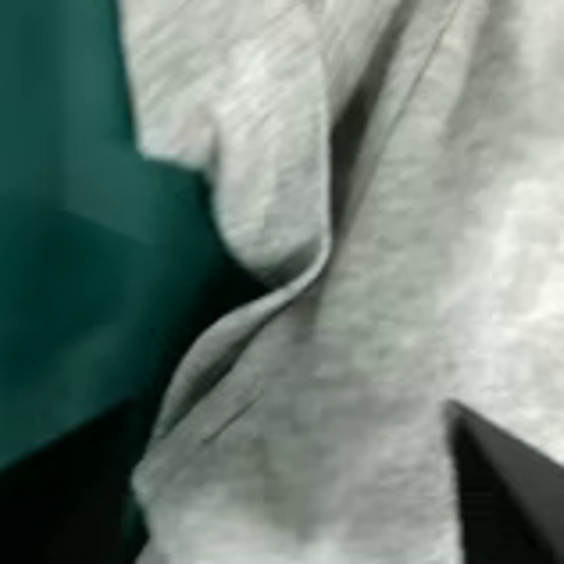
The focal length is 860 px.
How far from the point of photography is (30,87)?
162 mm

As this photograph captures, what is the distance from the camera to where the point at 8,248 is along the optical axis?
16.8cm

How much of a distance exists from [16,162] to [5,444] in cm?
5.8

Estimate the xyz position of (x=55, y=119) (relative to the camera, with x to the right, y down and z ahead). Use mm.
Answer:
(-44, -31, 165)

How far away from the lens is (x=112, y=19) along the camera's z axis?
16.5 centimetres

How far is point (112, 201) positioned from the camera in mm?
175

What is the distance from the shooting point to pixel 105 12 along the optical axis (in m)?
0.163

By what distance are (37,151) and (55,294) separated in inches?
1.15

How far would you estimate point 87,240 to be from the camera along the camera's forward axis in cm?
17.5

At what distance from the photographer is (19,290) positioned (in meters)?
0.171

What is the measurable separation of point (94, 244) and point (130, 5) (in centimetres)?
4.8

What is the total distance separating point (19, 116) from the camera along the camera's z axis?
162mm

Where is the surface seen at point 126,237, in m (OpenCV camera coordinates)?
(-0.032, -0.009, 0.179)

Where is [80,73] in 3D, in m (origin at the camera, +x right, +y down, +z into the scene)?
(-0.039, -0.040, 0.165)

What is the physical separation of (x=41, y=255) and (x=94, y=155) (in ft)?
0.074

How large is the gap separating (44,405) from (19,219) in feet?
0.131

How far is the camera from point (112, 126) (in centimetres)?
17.1
